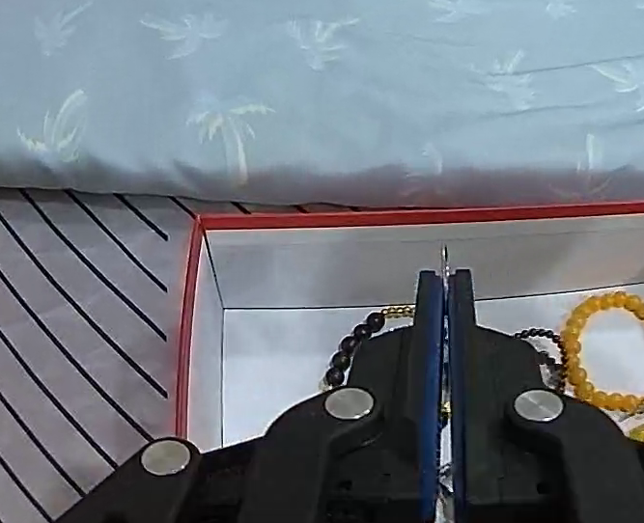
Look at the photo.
(1) Pixel (64, 126) nearer to the lens than pixel (631, 23)?
Solution: Yep.
(2) How far off is pixel (26, 132) from whoever took this picture? Roughly is fine. Tell me briefly.
Solution: 0.26 m, roughly.
(3) Quick one: depth of pixel (192, 138)? Roughly is fine. Tell me briefly.
Solution: About 0.27 m.
(4) How far is pixel (365, 261) from me, looking through this camera? Roughly is fine. Tell me briefly.
Solution: Roughly 0.24 m from the viewpoint.
(5) dist pixel (365, 374) to pixel (64, 126)? Roughly is fine. Tell me briefly.
Solution: approx 0.23 m
